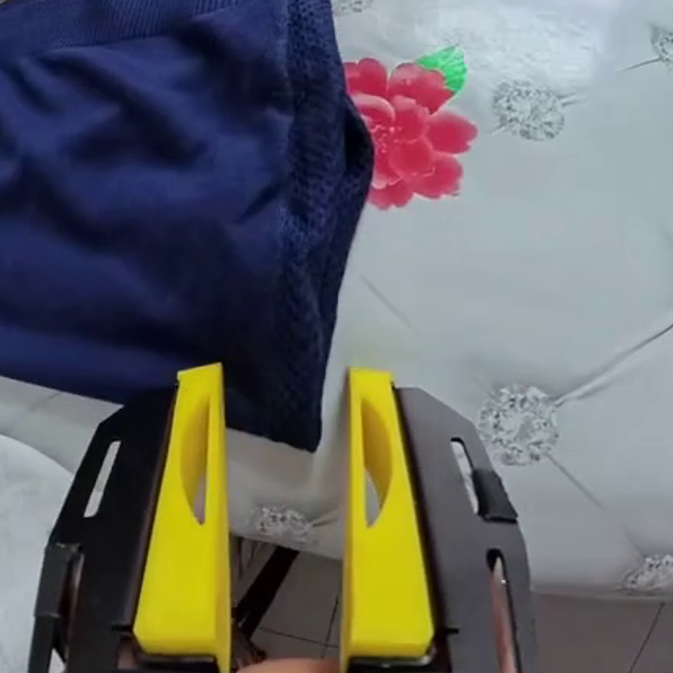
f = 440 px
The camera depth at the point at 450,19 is 207 mm.
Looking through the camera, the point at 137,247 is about 199 mm away.
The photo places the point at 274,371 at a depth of 184 mm.
